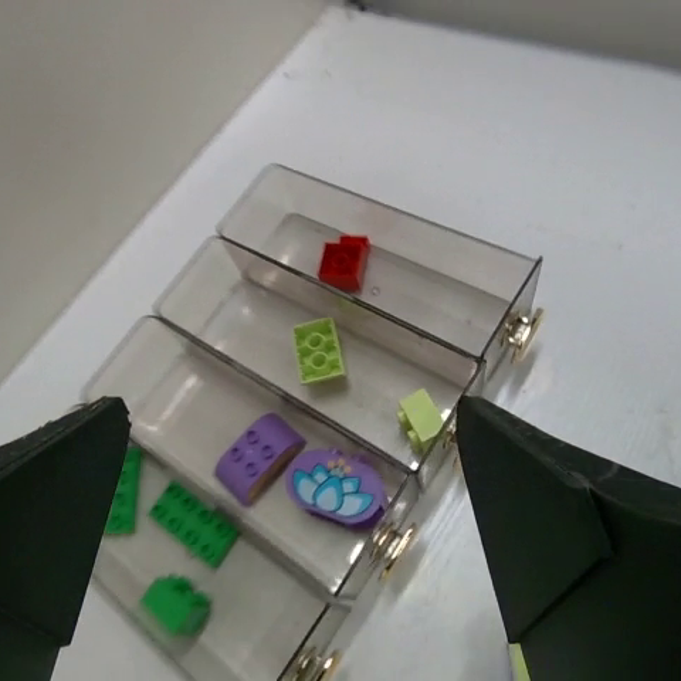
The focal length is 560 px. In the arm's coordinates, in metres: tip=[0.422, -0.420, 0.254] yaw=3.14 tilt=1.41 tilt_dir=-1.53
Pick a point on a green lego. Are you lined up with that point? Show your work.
Green lego: pixel (202, 528)
Where the gripper would land if lowered straight down: (378, 538)
Error right in the picture: about -0.124 m
Error up in the picture: about 0.020 m
Picture right, in the arm's axes = (cos(yaw), sin(yaw)) = (cos(3.14), sin(3.14)) = (-1.000, 0.002)
Picture up, in the arm's axes = (-sin(yaw), cos(yaw)) = (-0.002, -1.000)
Move = error right * picture right + error up * picture up = -0.124 * (-1.000, 0.002) + 0.020 * (-0.002, -1.000) = (0.124, -0.020) m
Target = tip + move = (0.422, -0.420) + (0.124, -0.020) = (0.546, -0.440) m
Length of the move = sqrt(0.124^2 + (-0.020)^2) = 0.126 m
Lined up (within 0.02 m)? 0.126 >= 0.02, so no
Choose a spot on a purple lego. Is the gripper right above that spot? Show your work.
Purple lego: pixel (256, 460)
Where the gripper would land if lowered straight down: (378, 538)
Error right in the picture: about -0.083 m
Error up in the picture: about 0.060 m
Picture right, in the arm's axes = (cos(yaw), sin(yaw)) = (cos(3.14), sin(3.14)) = (-1.000, 0.002)
Picture up, in the arm's axes = (-sin(yaw), cos(yaw)) = (-0.002, -1.000)
Move = error right * picture right + error up * picture up = -0.083 * (-1.000, 0.002) + 0.060 * (-0.002, -1.000) = (0.083, -0.060) m
Target = tip + move = (0.422, -0.420) + (0.083, -0.060) = (0.505, -0.480) m
Length of the move = sqrt(0.083^2 + (-0.060)^2) = 0.102 m
Lined up (within 0.02 m)? 0.102 >= 0.02, so no
